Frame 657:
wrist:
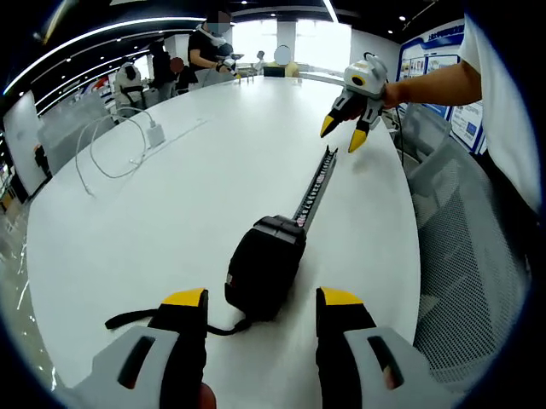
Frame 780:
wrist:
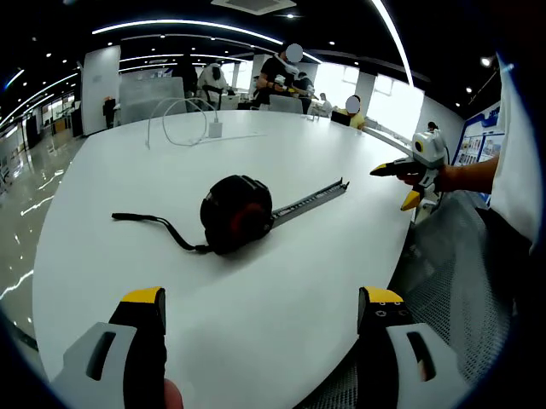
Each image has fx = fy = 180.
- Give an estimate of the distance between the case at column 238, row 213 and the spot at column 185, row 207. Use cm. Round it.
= 14
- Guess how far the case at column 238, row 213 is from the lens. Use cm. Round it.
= 18
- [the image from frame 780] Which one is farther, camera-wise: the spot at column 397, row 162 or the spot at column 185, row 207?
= spot at column 397, row 162
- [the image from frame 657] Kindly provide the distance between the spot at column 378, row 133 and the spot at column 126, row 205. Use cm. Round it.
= 74
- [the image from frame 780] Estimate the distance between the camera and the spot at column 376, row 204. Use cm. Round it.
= 39
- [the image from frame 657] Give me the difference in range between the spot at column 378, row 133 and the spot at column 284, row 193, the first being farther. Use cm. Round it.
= 23
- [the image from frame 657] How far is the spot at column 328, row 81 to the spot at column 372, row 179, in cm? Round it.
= 325
